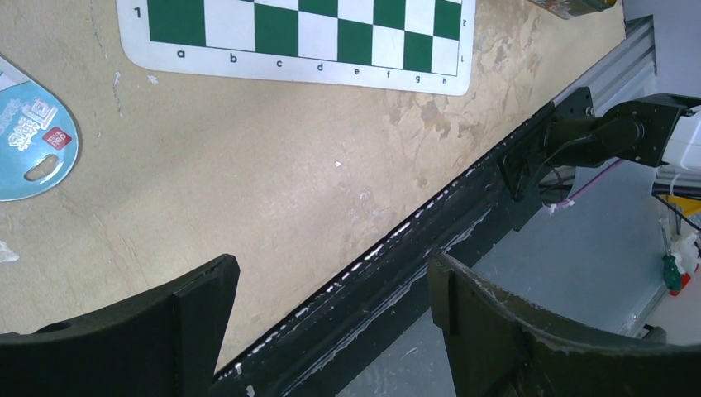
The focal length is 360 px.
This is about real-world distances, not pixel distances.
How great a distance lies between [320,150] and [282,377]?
0.740 ft

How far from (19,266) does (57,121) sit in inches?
3.98

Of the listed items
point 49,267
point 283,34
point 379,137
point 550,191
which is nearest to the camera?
point 49,267

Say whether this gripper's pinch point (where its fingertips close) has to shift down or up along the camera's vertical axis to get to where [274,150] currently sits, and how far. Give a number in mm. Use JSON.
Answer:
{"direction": "up", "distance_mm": 69}

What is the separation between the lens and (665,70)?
0.587 metres

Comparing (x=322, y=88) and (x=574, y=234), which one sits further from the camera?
(x=574, y=234)

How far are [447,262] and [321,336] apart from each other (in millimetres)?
267

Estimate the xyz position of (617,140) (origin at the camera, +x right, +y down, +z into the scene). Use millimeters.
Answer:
(281, -67, 379)

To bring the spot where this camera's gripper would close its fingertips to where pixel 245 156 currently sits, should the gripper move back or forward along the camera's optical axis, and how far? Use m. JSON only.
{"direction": "forward", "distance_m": 0.150}

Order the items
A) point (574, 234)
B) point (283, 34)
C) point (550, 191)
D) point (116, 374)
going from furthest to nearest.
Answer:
point (574, 234) > point (550, 191) > point (283, 34) > point (116, 374)

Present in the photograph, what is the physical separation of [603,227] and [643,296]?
269mm

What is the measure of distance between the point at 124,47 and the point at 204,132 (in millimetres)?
75

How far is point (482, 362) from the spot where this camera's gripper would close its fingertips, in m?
0.071

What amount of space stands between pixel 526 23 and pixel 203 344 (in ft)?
1.616

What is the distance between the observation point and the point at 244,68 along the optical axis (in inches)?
11.18

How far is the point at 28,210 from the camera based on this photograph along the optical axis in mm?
234

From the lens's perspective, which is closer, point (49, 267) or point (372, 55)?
point (49, 267)

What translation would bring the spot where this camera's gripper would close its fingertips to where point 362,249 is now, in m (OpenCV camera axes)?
(0.015, 0.025, 0.227)

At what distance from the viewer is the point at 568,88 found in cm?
49.8

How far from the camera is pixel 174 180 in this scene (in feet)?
0.901

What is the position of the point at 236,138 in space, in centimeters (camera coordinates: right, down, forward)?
(-9.8, -5.2, 29.2)

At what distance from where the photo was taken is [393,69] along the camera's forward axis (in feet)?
1.156

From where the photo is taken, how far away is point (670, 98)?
1.191ft

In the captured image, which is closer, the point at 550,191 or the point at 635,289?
the point at 550,191

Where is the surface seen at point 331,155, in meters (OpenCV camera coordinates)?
(-0.023, -0.044, 0.337)

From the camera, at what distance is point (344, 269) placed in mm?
369

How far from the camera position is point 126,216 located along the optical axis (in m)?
0.263
